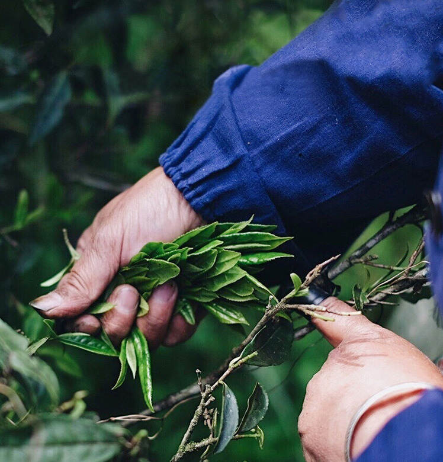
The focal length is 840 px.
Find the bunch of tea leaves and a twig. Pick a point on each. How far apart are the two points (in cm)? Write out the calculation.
Bunch of tea leaves: at (198, 284), depth: about 61.6 cm
Twig: at (378, 238), depth: about 60.9 cm
Gap in the image plane: about 13.4 cm
Depth gap = 61.6 - 60.9 = 0.7 cm
Total distance = sqrt(gap in the image plane^2 + depth gap^2) = sqrt(13.4^2 + 0.7^2) = 13.4 cm
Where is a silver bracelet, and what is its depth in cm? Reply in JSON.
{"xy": [374, 401], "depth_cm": 49.2}
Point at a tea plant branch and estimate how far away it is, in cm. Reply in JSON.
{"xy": [206, 403], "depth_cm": 52.2}
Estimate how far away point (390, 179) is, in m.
0.603
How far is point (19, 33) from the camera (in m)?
0.812
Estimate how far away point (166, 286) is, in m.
0.620
